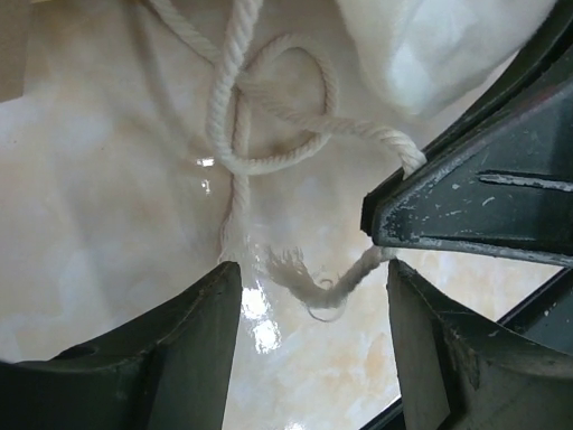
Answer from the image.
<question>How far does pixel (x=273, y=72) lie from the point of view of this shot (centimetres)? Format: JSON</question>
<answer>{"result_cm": 19.5}</answer>
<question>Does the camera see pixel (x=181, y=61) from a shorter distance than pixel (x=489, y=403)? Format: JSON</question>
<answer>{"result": false}</answer>
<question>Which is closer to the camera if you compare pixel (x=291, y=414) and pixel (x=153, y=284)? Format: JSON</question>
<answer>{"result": "pixel (x=153, y=284)"}</answer>
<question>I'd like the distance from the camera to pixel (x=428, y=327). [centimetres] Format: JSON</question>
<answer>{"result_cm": 9.1}</answer>
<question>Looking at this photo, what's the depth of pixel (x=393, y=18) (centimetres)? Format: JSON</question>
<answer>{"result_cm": 8.6}</answer>
